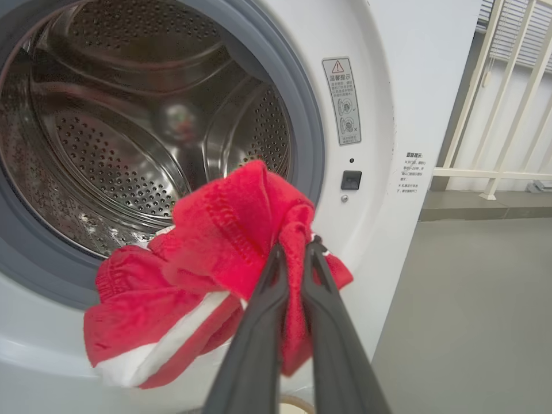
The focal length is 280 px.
### Depth to the steel drum at (109, 132), please.
about 57.3 cm

### Depth to point (43, 368), please.
about 30.0 cm

### Depth to point (411, 64), please.
about 24.9 cm

### Depth to point (417, 123), please.
about 27.3 cm

### Depth to point (491, 125), please.
about 134.8 cm

### Depth to point (33, 356), please.
about 29.9 cm

### How far is point (347, 30) from me, looking through this camera?
about 24.2 cm

### Can you tell how far point (28, 30) is from the camera?
about 25.2 cm

